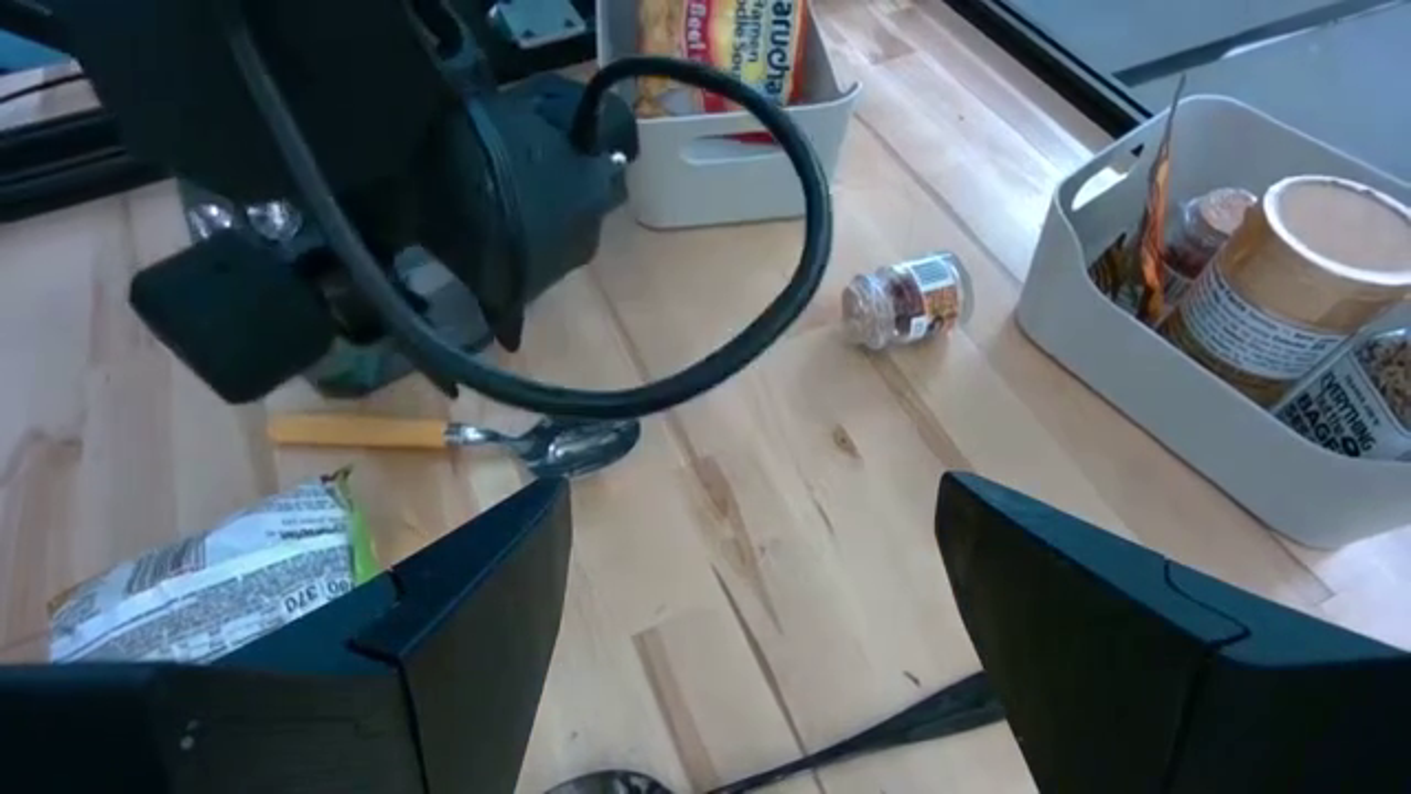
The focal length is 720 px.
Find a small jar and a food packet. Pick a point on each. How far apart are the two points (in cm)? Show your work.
Small jar: at (909, 298), depth ≈ 35.1 cm
Food packet: at (737, 45), depth ≈ 43.1 cm
Gap in the image plane ≈ 18.2 cm
Depth gap = 43.1 - 35.1 = 8.0 cm
Distance = sqrt(gap in the image plane^2 + depth gap^2) = sqrt(18.2^2 + 8.0^2) = 19.9 cm
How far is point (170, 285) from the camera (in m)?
0.21
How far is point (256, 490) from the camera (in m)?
0.34
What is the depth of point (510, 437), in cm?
35.0
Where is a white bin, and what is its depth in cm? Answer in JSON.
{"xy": [1330, 497], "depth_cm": 28.3}
